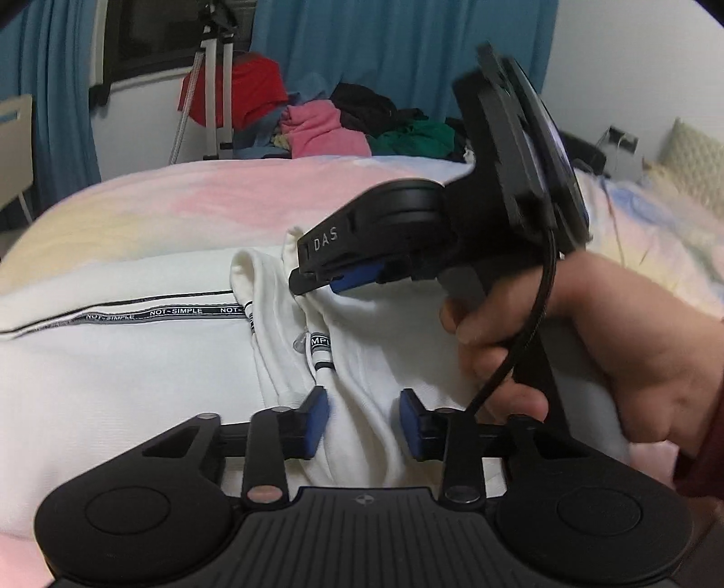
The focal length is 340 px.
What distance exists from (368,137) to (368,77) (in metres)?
0.531

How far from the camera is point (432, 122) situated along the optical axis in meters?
1.275

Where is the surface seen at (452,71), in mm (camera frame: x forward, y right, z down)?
(1483, 493, -1373)

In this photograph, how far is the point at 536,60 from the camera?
1497 millimetres

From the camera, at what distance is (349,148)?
122.7 centimetres

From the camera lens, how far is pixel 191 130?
132.9cm

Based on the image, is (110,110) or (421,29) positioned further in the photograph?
(421,29)

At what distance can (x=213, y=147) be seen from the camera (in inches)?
37.85

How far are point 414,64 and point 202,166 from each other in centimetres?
156.7

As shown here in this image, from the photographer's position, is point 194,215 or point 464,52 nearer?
point 194,215

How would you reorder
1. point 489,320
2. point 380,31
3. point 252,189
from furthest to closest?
point 380,31 > point 252,189 > point 489,320

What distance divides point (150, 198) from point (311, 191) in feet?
0.802

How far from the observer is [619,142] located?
1.251m

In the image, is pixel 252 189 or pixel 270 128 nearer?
pixel 252 189

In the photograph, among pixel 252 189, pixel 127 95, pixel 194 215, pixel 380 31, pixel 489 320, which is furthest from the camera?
pixel 380 31

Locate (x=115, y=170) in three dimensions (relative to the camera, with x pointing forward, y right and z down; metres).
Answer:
(1.285, -1.307, -0.765)

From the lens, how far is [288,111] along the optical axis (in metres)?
1.249

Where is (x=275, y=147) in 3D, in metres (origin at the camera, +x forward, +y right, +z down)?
(1.291, -0.386, -0.727)

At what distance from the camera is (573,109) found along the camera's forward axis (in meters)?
1.481

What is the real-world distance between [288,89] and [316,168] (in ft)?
3.816

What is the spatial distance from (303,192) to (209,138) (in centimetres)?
76.0

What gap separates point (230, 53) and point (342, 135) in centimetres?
59.4

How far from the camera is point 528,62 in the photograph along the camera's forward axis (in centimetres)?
151.2
